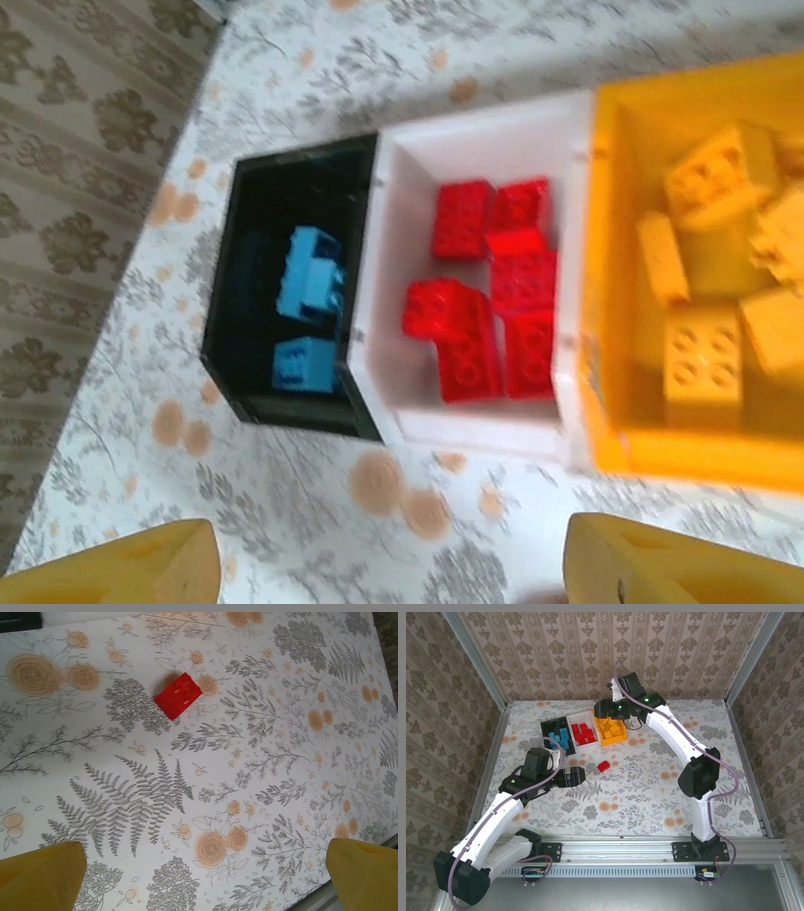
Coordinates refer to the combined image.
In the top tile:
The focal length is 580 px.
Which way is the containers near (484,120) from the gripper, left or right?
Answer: right
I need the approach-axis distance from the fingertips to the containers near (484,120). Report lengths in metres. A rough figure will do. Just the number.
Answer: 0.25
